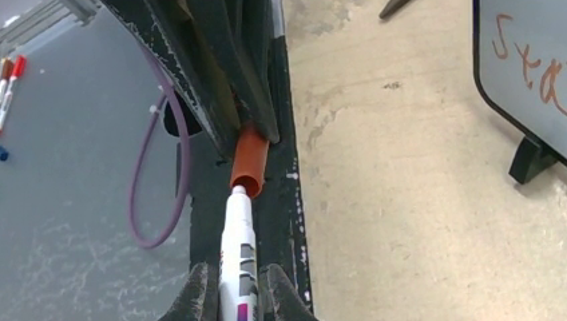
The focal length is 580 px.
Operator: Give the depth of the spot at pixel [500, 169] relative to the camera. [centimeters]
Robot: ~40.5 centimeters
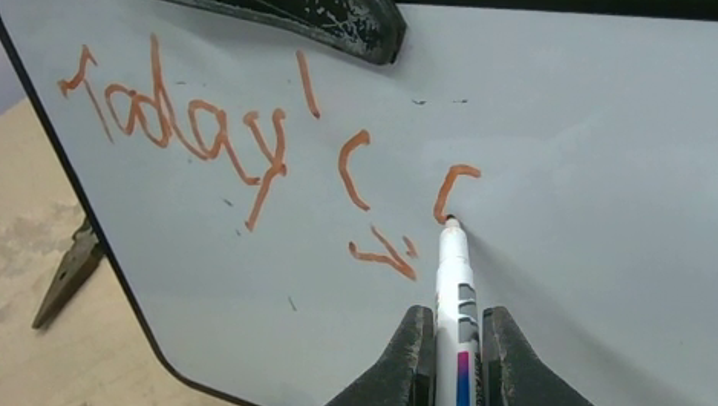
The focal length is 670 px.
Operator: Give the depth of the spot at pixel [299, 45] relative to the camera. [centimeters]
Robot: ~19.4 centimeters
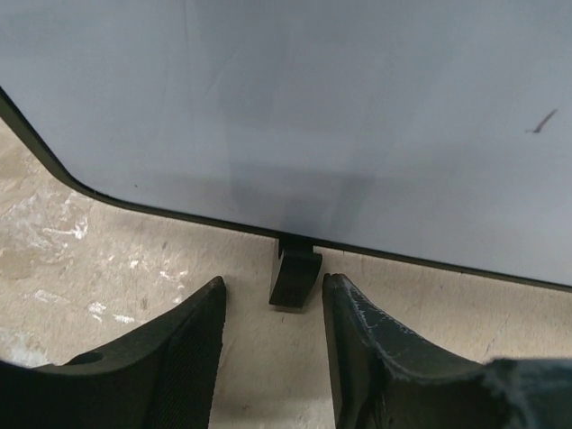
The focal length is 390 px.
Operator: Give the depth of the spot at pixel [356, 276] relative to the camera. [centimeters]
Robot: ~15.7 centimeters
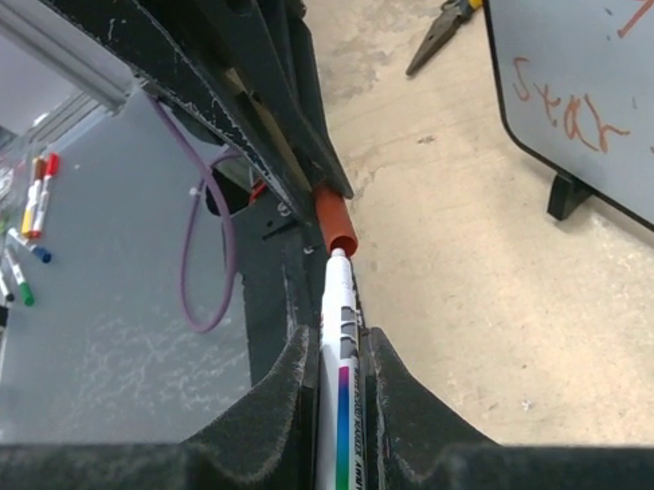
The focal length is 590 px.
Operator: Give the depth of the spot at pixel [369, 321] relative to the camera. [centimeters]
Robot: ~44.3 centimeters
